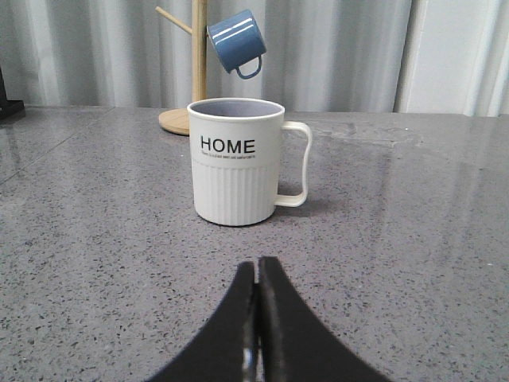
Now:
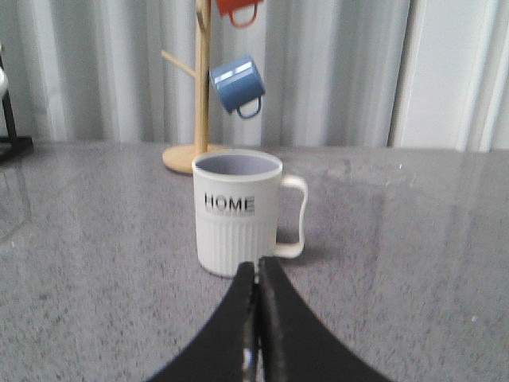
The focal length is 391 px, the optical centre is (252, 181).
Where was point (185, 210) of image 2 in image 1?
[182, 167]
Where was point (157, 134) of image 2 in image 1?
[154, 100]
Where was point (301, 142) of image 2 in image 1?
[303, 107]
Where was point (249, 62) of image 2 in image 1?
[248, 18]
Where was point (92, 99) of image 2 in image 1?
[85, 63]
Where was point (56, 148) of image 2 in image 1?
[48, 111]
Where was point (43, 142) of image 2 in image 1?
[35, 106]
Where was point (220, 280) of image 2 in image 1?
[219, 228]
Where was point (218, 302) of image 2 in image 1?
[216, 248]
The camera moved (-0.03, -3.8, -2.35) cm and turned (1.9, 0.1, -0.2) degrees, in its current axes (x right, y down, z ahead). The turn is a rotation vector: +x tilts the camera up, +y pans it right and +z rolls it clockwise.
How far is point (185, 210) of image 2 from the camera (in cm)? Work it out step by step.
Match in image 1: (182, 167)
Lens distortion: small
Without the rotation = (182, 167) rotated by (-1.9, -0.1, 0.2) degrees = (181, 180)
Disparity in y = 180 − 210 = -30 px
Pixels from centre = 180 − 181 = -1 px
Depth = (focal length × move down − pixels from centre × move ahead) ÷ disparity = (391 × (-3.8) − (-1) × (-2.35)) ÷ (-30) = (-1485.8 − 2.35) ÷ (-30) = -1488.15 ÷ (-30) = 49.6 cm
